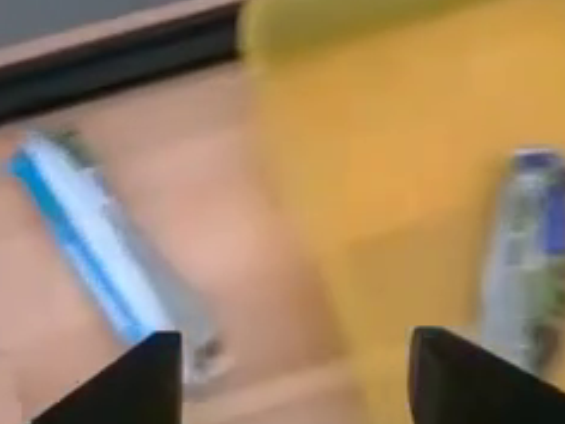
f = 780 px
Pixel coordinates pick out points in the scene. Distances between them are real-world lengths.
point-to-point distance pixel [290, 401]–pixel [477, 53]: 189 millimetres
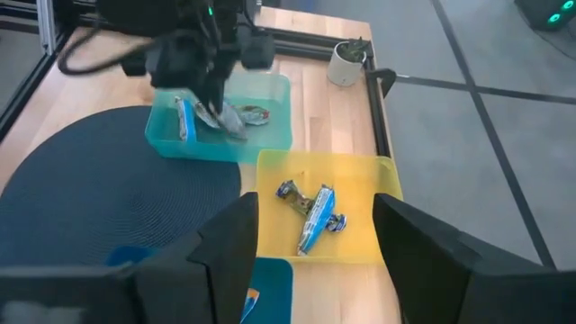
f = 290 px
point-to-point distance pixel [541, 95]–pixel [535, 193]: 962 millimetres
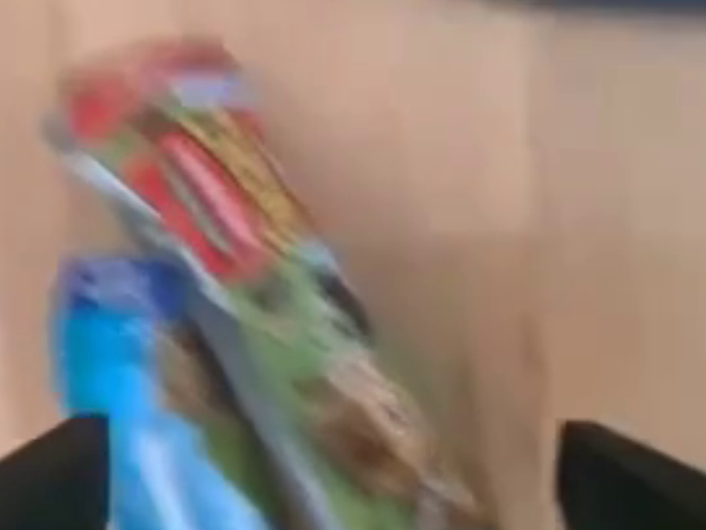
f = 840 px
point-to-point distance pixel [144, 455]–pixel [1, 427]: 59 millimetres
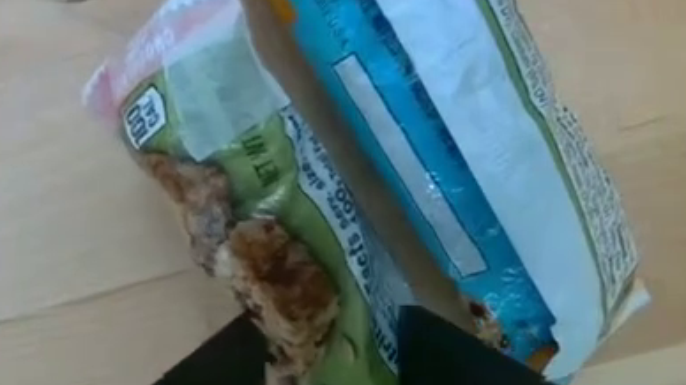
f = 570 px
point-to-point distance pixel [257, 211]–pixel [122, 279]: 44 millimetres
